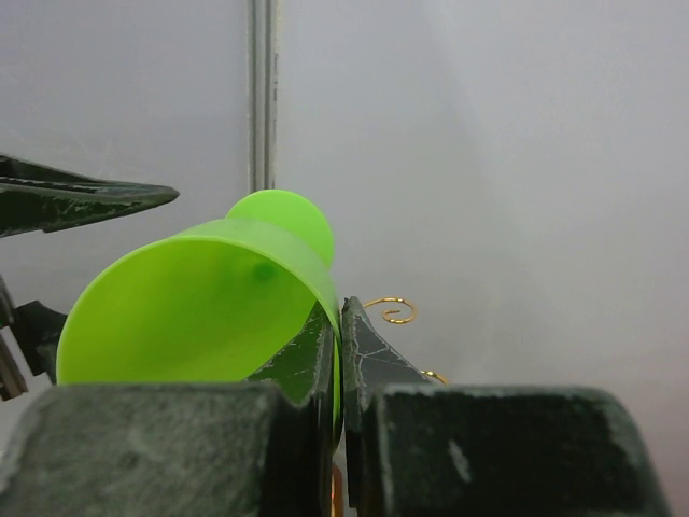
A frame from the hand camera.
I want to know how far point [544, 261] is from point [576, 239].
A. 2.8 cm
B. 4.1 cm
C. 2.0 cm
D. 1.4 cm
B.
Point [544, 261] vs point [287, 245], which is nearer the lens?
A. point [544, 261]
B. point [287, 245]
B.
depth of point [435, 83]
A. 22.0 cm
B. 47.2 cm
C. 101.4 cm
B.
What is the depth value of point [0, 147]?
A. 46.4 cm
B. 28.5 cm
A.
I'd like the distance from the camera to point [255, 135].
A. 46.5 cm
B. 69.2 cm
B.
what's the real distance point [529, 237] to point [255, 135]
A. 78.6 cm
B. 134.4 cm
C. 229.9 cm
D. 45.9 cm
D.
